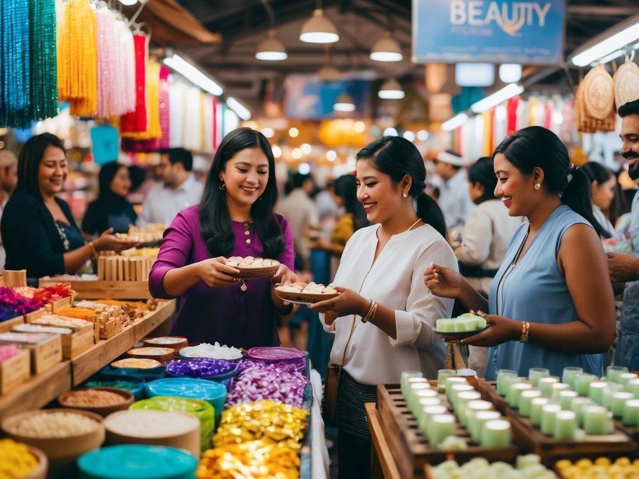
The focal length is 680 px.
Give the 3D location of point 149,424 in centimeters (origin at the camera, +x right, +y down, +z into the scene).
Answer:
(-55, 60, 220)

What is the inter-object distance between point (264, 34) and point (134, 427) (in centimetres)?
1313

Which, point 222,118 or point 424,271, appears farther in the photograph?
point 222,118

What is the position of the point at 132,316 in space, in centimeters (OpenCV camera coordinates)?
(-103, 42, 374)

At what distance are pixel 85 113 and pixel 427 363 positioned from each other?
8.44 ft

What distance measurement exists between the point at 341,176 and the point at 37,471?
5.77 meters

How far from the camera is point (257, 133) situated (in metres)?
3.47

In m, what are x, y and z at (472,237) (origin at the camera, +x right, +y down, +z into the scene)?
(1.31, -0.02, 5.82)

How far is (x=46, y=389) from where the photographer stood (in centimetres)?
222

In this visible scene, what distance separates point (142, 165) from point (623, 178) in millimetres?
10334

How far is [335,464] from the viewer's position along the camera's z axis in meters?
4.71

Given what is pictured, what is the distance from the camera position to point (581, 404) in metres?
2.17

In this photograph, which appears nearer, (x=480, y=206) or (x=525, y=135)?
(x=525, y=135)

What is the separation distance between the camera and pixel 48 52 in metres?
3.49

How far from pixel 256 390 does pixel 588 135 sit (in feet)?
23.8

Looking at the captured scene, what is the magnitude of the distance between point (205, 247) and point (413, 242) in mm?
1079

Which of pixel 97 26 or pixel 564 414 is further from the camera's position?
pixel 97 26

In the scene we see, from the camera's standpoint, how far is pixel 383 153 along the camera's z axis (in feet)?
9.87

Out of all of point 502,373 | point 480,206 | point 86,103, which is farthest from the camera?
point 480,206

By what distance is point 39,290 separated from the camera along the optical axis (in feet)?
10.6

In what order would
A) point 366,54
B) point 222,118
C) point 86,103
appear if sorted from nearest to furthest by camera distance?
1. point 86,103
2. point 222,118
3. point 366,54

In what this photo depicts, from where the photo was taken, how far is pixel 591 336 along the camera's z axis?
263 centimetres

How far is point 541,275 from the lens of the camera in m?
2.75
